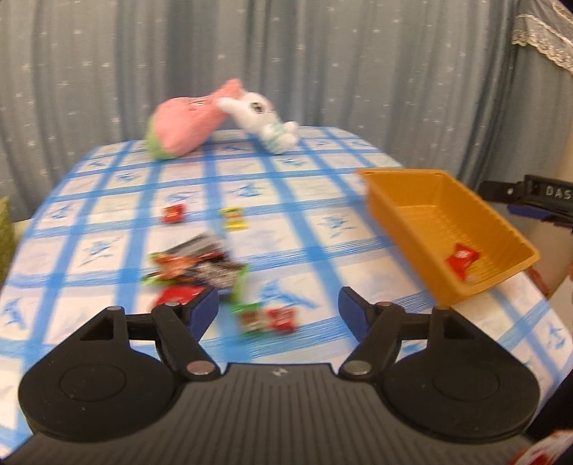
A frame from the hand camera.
Question: The surface at x=452, y=49 further away than the surface at x=220, y=321? Format: JSON
Answer: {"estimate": true}

Question: The surface at x=495, y=278 further away than the surface at x=57, y=167? Format: JSON
Answer: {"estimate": false}

Question: The surface at x=245, y=258 further away than the surface at x=312, y=33? Format: JSON
Answer: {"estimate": false}

